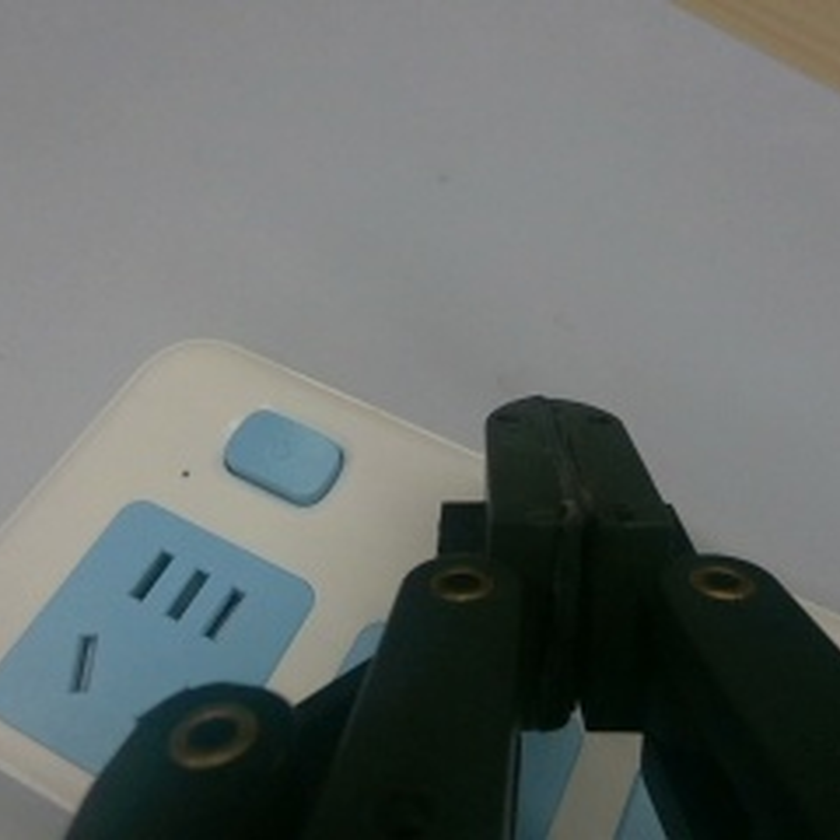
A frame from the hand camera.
1. To grasp the blue switch button, what opening width is needed?
0.4 in
